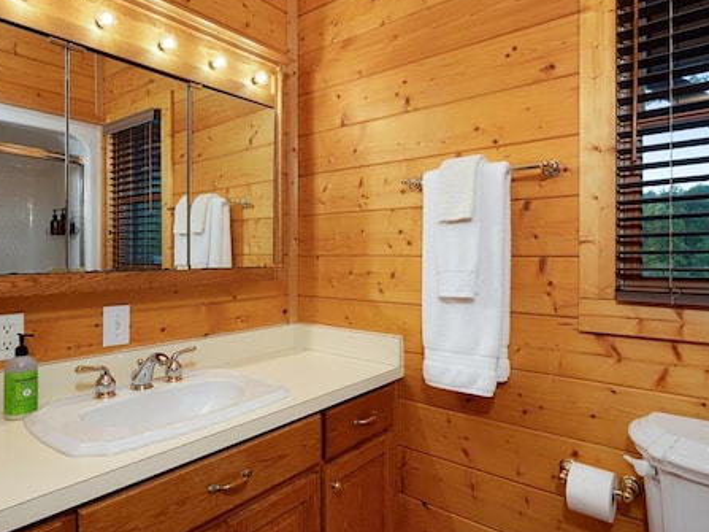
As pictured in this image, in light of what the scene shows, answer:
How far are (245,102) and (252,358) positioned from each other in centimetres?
97

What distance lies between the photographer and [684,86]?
4.06 ft

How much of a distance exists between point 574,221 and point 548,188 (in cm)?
13

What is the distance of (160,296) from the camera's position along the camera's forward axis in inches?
62.4

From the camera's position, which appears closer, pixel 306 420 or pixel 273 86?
pixel 306 420

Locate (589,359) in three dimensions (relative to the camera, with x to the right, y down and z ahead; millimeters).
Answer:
(676, 269, 1384)

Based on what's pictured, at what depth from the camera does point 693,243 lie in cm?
125

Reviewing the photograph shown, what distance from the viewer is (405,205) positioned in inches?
68.5

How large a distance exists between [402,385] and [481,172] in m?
0.82

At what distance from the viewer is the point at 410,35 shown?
1.72 meters

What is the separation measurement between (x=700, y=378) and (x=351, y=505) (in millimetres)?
1051

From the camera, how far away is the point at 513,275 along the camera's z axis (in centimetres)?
151

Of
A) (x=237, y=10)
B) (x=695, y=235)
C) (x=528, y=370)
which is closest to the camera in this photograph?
(x=695, y=235)

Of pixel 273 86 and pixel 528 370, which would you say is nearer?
pixel 528 370

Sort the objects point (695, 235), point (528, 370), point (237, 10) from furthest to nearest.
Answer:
point (237, 10), point (528, 370), point (695, 235)

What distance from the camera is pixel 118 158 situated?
142cm

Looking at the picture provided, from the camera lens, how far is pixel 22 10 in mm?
1241

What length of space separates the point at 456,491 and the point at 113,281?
4.25 ft

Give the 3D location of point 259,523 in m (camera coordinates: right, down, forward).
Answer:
(-0.24, 0.64, 1.20)

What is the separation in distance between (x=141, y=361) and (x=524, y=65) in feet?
4.84

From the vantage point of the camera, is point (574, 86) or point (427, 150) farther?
point (427, 150)

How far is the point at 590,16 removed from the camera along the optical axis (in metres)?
1.34

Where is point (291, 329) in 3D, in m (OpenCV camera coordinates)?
(-0.27, 0.27, 2.02)
